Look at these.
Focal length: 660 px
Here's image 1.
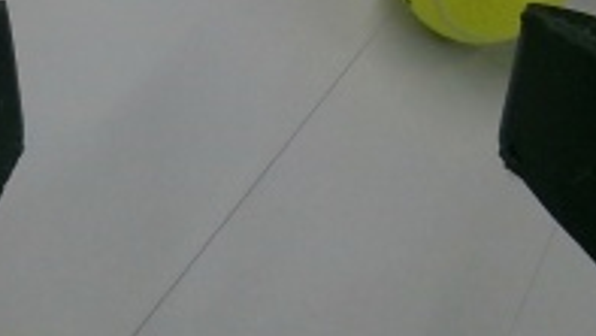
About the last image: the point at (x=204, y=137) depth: 8.8 inches
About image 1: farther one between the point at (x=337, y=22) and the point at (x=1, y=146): the point at (x=337, y=22)
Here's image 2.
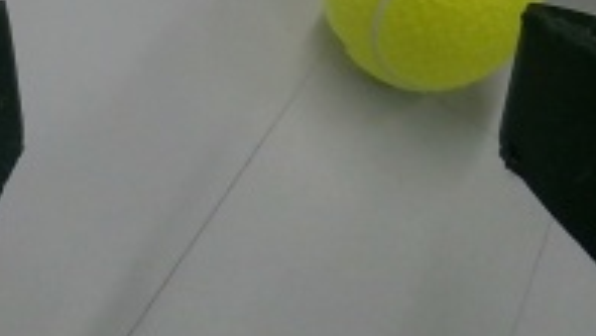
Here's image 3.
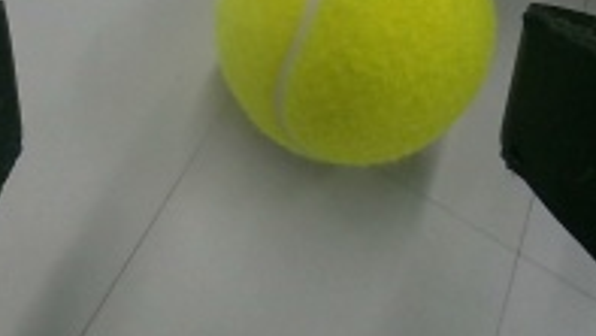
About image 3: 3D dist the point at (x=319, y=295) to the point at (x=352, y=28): 2.8 inches
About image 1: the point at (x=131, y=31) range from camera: 9.3 inches
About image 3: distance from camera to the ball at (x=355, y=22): 5.3 inches
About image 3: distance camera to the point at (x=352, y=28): 5.3 inches
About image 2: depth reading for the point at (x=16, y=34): 7.8 inches
